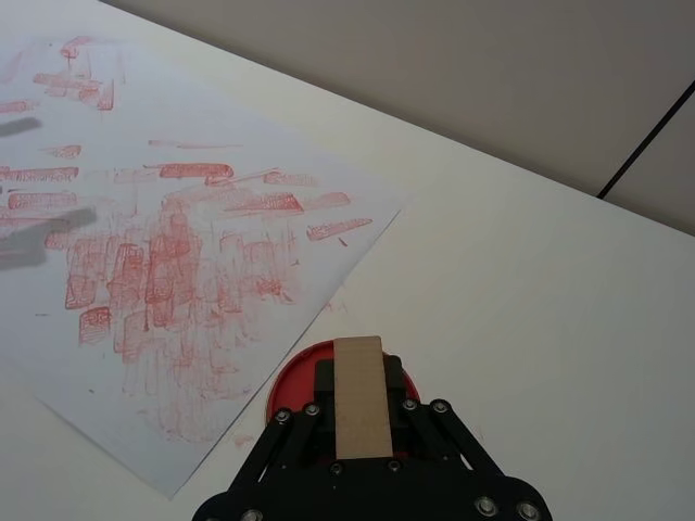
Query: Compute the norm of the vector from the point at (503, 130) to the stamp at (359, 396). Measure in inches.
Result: 10.4
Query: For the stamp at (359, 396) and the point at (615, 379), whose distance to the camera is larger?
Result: point at (615, 379)
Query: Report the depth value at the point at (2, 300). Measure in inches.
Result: 7.6
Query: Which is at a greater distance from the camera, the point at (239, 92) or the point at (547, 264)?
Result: point at (239, 92)
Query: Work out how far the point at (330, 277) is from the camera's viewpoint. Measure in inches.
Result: 9.2
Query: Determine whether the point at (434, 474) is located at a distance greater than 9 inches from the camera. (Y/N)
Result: N.
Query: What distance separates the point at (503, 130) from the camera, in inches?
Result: 13.0
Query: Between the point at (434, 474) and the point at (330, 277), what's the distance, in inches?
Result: 5.5
